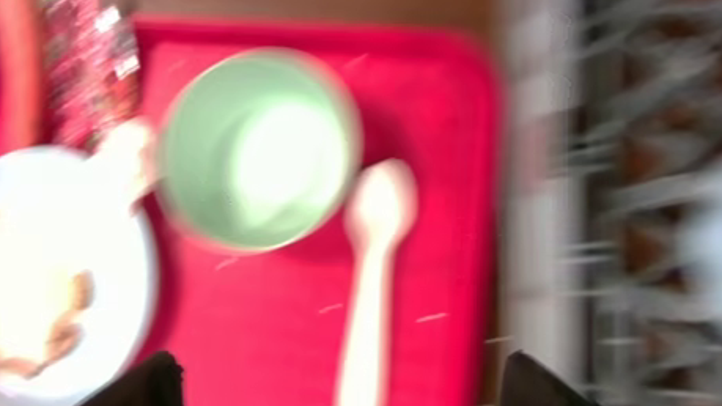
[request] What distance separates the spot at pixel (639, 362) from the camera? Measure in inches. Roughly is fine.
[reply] 11 in or so.
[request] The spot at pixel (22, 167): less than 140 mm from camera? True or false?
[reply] false
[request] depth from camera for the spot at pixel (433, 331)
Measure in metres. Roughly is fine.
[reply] Depth: 0.32 m.
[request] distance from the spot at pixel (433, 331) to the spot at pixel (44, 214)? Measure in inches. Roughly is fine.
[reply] Around 11 in, point to point.
